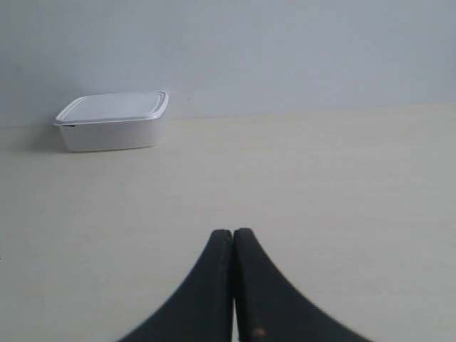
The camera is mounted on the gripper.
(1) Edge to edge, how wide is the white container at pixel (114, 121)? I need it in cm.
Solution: 17.8 centimetres.
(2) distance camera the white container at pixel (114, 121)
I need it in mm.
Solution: 594 millimetres.
